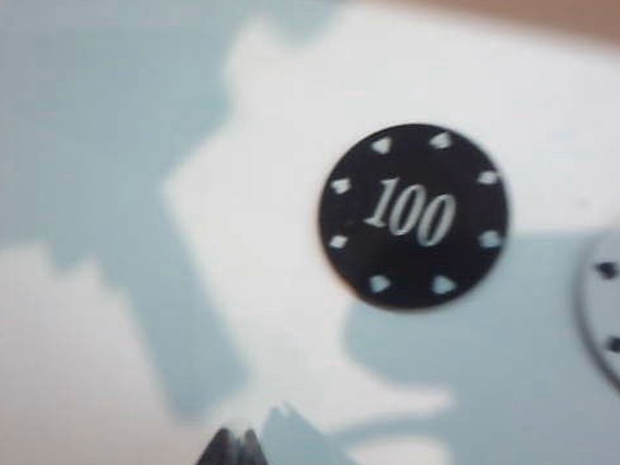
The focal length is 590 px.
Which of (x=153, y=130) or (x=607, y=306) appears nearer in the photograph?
(x=607, y=306)

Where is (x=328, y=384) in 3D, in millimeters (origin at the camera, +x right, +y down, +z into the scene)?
(4, 30, 119)

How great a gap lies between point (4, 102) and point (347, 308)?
0.423ft

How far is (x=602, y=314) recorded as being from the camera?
10.5 centimetres

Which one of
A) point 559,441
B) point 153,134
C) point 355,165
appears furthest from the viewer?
point 153,134

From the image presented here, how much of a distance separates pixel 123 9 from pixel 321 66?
70 mm

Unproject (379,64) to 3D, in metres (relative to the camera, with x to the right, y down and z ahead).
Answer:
(0.016, -0.038, 0.133)

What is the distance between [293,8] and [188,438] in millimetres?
104

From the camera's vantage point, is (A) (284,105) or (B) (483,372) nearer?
(B) (483,372)

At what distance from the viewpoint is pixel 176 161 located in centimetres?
14.7

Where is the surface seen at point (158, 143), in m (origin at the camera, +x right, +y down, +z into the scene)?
(-0.039, -0.023, 0.151)

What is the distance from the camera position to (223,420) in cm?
12.5

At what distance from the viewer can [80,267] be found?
0.15 metres

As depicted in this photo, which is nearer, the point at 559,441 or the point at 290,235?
the point at 559,441

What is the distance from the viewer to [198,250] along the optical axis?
13.8 centimetres

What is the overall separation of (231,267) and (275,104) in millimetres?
41

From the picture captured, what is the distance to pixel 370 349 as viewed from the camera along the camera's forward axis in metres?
0.12

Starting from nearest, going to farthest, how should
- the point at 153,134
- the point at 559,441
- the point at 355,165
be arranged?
the point at 559,441
the point at 355,165
the point at 153,134

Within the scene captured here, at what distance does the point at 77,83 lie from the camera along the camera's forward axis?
0.552ft

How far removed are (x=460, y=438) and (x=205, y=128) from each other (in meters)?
0.09

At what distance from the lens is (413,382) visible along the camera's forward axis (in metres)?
0.11

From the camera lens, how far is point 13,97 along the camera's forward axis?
17.7cm

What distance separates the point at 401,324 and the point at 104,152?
0.305ft
